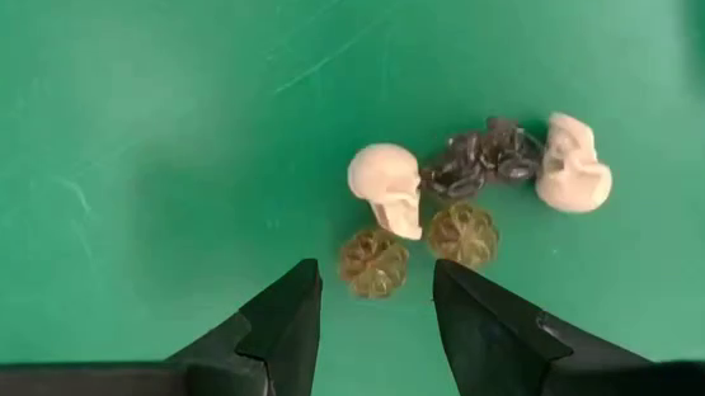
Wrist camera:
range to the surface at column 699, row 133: 14.5 cm
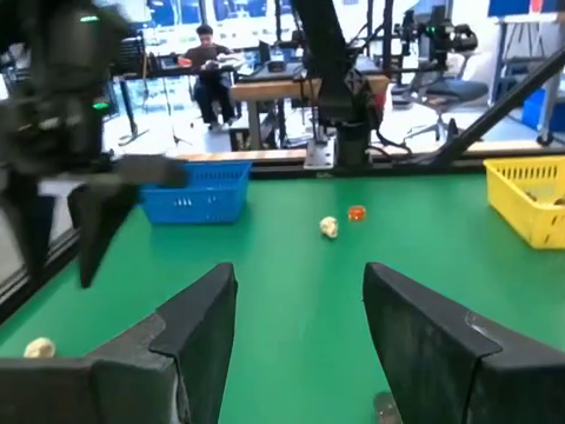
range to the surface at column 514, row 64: 358.5 cm
